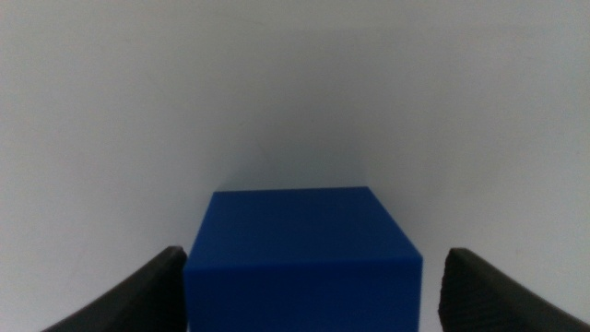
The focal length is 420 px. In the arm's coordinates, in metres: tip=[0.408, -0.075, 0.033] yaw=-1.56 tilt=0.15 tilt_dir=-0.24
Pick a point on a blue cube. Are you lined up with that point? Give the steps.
Blue cube: pixel (304, 264)
Spot straight below the gripper: (318, 276)
Error right in the picture ≈ -0.005 m
Error up in the picture ≈ 0.012 m
Picture right, in the arm's axes = (cos(yaw), sin(yaw)) = (cos(-1.56), sin(-1.56)) = (0.011, -1.000)
Picture up, in the arm's axes = (-sin(yaw), cos(yaw)) = (1.000, 0.011)
Move = error right * picture right + error up * picture up = -0.005 * (0.011, -1.000) + 0.012 * (1.000, 0.011) = (0.012, 0.005) m
Target = tip + move = (0.408, -0.075) + (0.012, 0.005) = (0.420, -0.070) m
Distance to move = sqrt(0.012^2 + 0.005^2) = 0.013 m
Lined up (within 0.02 m)? 0.013 < 0.02, so yes
